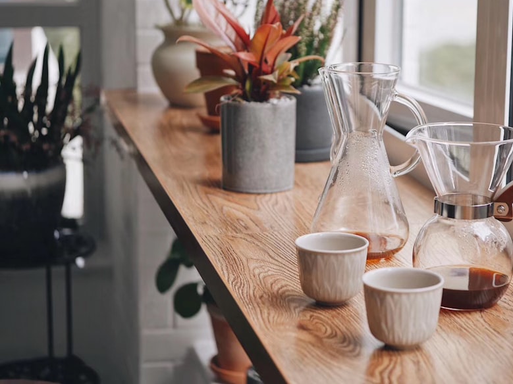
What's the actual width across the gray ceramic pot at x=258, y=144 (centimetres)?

I'd put it at 9.8 centimetres.

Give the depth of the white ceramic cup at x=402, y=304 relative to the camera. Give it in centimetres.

The camera is 120.9 centimetres from the white ceramic cup at x=402, y=304.

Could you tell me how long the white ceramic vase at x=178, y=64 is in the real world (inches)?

around 5.8 inches

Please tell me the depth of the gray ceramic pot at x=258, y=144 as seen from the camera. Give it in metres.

The gray ceramic pot at x=258, y=144 sits about 1.704 metres away.

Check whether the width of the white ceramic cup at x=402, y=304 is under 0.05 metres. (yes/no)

No

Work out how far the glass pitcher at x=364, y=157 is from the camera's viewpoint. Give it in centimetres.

Close to 145.1 centimetres.

